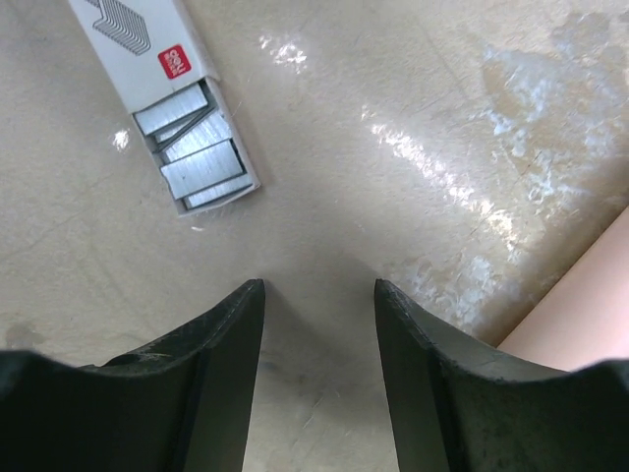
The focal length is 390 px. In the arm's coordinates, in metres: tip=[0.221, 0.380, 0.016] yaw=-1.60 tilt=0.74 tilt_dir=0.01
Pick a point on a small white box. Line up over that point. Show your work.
Small white box: pixel (151, 53)
Spot straight below the gripper: (319, 286)
Error right in the picture ≈ -0.052 m
Error up in the picture ≈ 0.082 m
Picture right, in the arm's axes = (cos(yaw), sin(yaw)) = (cos(-1.60), sin(-1.60)) = (-0.029, -1.000)
Picture up, in the arm's axes = (-sin(yaw), cos(yaw)) = (1.000, -0.029)
Move = error right × picture right + error up × picture up = -0.052 × (-0.029, -1.000) + 0.082 × (1.000, -0.029) = (0.084, 0.050) m
Target = tip + move = (0.221, 0.380) + (0.084, 0.050) = (0.305, 0.430) m
Length of the move = √(0.084² + 0.050²) = 0.098 m
Lined up already (within 0.02 m)? 0.098 ≥ 0.02, so no
